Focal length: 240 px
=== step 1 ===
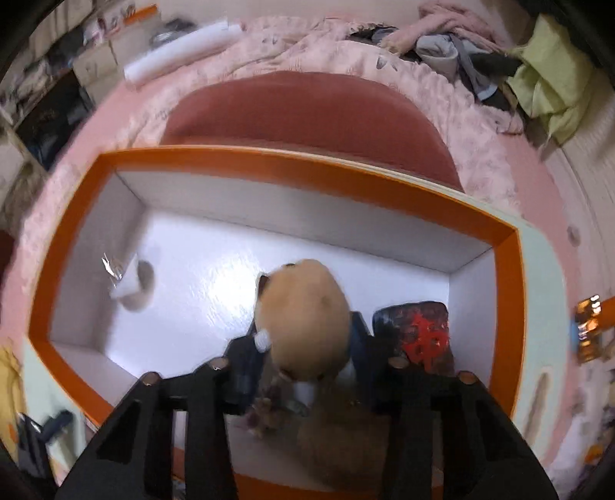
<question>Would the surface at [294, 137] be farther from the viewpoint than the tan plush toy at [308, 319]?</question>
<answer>yes</answer>
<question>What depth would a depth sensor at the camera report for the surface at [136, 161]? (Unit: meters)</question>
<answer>0.103 m</answer>
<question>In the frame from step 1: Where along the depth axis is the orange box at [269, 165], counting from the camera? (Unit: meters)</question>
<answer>0.094 m</answer>
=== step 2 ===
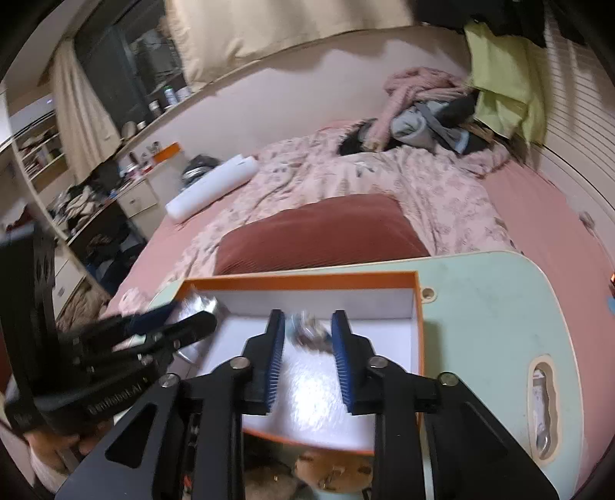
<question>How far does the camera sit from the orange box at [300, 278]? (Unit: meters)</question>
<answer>0.195 m</answer>
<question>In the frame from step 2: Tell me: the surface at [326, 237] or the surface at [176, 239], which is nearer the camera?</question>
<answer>the surface at [326, 237]</answer>
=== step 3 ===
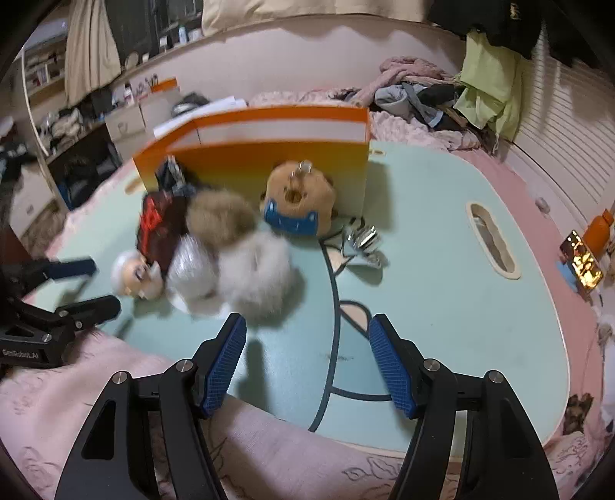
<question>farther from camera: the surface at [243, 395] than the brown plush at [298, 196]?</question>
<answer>no</answer>
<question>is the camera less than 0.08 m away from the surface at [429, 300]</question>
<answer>no</answer>
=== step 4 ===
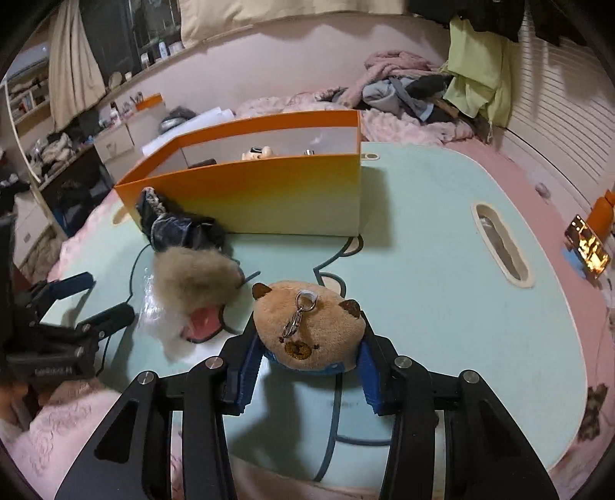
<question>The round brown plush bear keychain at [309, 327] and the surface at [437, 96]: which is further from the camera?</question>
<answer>the surface at [437, 96]</answer>
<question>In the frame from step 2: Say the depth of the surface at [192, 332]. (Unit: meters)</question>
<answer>0.135 m</answer>
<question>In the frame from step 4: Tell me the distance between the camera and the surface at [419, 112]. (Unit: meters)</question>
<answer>0.681 m</answer>
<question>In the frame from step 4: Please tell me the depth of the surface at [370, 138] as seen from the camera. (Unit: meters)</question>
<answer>0.504 m</answer>
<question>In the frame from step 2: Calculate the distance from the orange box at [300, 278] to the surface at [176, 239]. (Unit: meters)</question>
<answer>0.895 m</answer>
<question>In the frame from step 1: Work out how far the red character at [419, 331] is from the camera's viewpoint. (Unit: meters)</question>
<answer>0.096 m</answer>
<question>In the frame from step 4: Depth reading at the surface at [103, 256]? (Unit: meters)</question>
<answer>0.210 m</answer>
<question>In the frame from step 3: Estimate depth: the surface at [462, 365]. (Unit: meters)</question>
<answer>0.103 m</answer>
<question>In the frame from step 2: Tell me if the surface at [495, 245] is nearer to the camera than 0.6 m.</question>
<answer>yes</answer>
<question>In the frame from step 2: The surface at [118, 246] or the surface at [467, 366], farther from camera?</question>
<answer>the surface at [118, 246]</answer>
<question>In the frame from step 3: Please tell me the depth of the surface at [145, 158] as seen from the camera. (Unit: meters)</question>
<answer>0.182 m</answer>
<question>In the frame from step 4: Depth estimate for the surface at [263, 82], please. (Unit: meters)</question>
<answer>1.078 m</answer>
